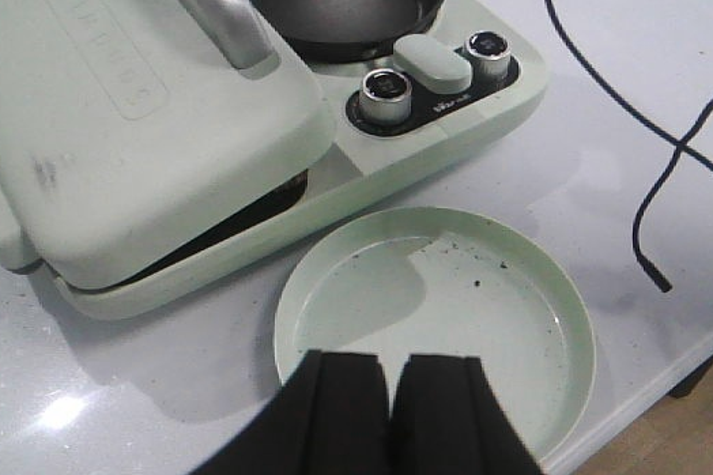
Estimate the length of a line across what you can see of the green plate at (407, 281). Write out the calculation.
Real size: about 18.3 cm
Edges: (295, 270), (594, 363)
Apparent size = sqrt((594 - 295)^2 + (363 - 270)^2) = 313 px
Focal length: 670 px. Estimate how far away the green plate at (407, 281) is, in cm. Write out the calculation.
Depth = focal length * real size / apparent size = 670 * 18.3 / 313 = 39.2 cm
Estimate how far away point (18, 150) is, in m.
0.340
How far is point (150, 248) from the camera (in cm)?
33.1
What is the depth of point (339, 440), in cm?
8.8
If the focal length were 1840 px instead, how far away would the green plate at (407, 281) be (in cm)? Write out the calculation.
Depth = focal length * real size / apparent size = 1840 * 18.3 / 313 = 107.6 cm
